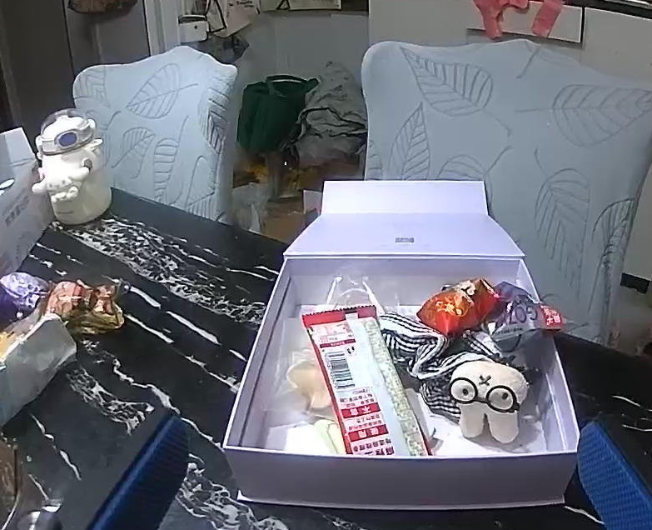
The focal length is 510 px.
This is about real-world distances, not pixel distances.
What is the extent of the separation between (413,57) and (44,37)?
3.086 meters

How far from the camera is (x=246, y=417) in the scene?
33.5 cm

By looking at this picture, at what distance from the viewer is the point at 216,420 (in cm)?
38.9

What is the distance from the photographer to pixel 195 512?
0.318m

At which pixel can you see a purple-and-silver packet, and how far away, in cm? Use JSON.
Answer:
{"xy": [526, 316], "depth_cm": 34.4}

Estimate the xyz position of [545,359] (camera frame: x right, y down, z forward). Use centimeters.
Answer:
(16.3, 7.1, 35.3)

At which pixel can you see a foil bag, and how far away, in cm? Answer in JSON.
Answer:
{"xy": [22, 366], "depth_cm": 39.1}

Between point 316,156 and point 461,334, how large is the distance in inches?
73.98

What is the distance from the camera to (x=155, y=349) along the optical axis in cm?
46.6

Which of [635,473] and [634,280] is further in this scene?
[634,280]

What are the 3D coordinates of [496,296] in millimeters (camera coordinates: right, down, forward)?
(128, 23, 370)

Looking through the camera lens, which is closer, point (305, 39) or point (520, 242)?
point (520, 242)

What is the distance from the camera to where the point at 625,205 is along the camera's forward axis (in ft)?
1.905

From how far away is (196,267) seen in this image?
58.6cm

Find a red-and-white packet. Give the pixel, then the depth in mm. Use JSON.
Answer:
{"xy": [360, 388], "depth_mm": 348}

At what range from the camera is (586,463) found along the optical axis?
0.100m

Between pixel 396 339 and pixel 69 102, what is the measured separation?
325.9 cm

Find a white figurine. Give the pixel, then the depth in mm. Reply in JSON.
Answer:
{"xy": [73, 178], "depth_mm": 647}

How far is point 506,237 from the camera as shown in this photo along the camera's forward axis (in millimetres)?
509

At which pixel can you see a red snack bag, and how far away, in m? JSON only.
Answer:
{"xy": [455, 305], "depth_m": 0.364}

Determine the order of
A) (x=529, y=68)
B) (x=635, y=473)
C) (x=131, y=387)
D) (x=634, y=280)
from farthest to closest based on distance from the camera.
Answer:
(x=634, y=280), (x=529, y=68), (x=131, y=387), (x=635, y=473)

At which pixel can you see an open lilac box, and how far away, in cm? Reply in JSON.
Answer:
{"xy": [398, 478], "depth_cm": 28.9}

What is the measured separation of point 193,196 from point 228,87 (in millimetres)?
172
